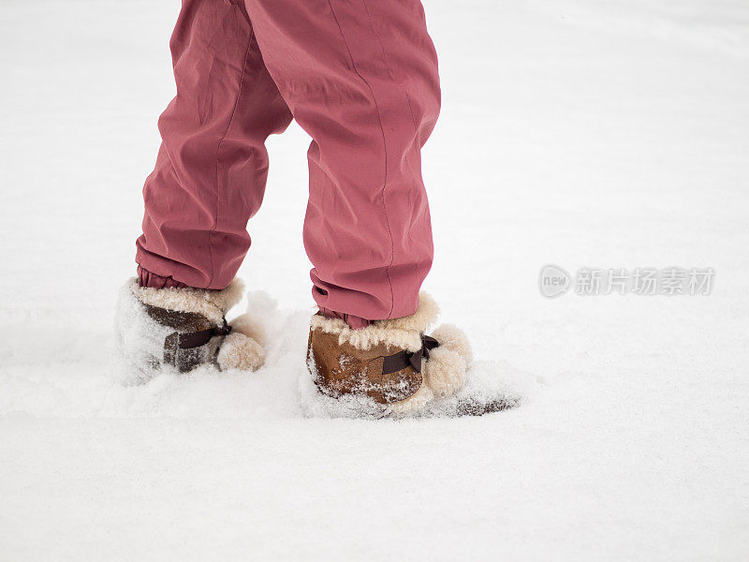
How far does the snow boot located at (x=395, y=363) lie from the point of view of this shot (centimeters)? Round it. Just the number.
67
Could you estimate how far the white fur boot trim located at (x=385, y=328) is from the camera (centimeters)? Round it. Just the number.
67
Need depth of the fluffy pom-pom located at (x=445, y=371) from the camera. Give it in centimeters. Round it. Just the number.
70
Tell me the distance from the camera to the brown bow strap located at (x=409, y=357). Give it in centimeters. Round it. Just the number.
68
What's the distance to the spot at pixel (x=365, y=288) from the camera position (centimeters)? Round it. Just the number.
64
